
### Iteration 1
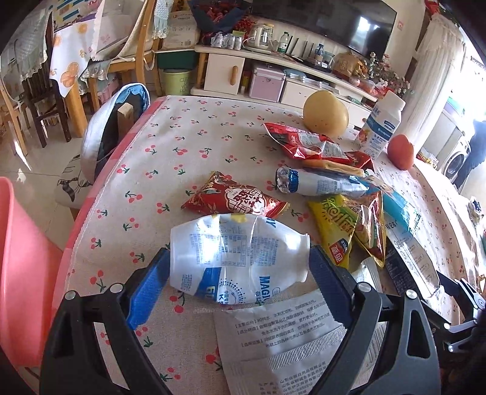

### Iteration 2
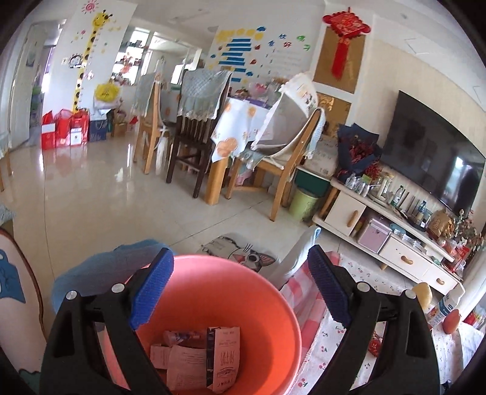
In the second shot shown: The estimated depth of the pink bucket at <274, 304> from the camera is 21.1 centimeters.
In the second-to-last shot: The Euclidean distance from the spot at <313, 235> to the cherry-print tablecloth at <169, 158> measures 16.6 centimeters.
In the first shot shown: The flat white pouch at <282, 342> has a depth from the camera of 8.3 centimeters.
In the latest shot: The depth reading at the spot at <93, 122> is 185.1 centimeters.
